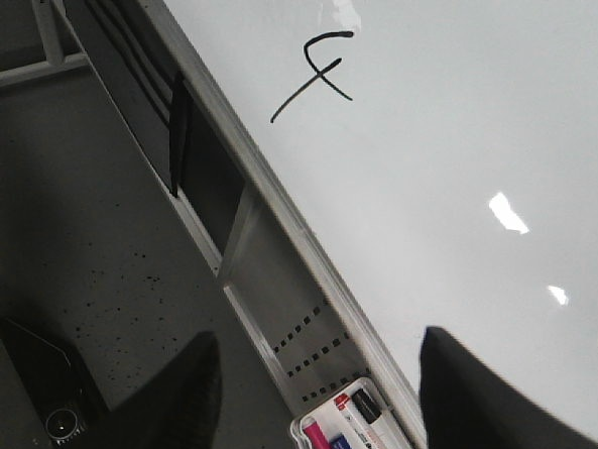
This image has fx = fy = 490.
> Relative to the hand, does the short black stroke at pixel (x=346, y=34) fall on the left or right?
Going by the photo, right.
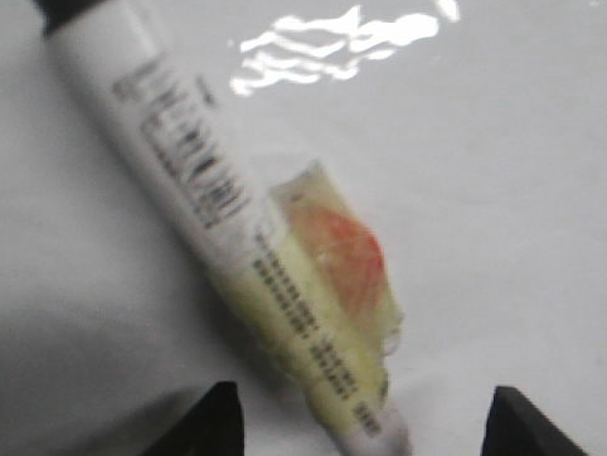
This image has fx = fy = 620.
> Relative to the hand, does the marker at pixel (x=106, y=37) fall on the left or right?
Going by the photo, left.
